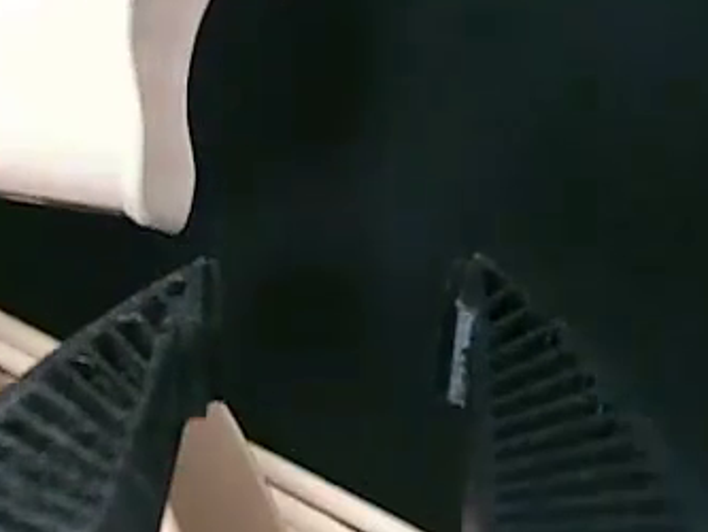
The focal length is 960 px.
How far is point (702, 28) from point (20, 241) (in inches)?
6.42

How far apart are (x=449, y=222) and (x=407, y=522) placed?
0.219ft

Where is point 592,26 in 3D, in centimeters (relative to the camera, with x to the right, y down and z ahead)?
(5.4, -5.5, 22.2)

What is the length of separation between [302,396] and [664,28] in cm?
11.7

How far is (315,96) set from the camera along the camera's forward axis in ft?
0.72

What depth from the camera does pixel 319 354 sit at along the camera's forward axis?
221 mm

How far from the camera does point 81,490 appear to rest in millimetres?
94

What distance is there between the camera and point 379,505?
0.22 metres

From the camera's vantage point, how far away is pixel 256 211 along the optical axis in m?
0.22

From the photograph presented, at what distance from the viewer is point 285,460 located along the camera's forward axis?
0.22 meters

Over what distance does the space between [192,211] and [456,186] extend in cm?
6.1

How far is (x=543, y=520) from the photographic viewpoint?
9.3cm

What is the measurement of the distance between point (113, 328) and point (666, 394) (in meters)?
0.15

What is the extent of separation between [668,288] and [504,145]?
0.05m

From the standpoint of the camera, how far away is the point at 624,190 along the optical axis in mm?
223

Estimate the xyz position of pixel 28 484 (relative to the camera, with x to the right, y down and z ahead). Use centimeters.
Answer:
(-3.1, 2.1, 9.3)

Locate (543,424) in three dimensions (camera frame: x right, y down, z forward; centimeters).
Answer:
(2.0, 1.6, 10.6)

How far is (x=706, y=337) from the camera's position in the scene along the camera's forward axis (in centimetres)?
22.6
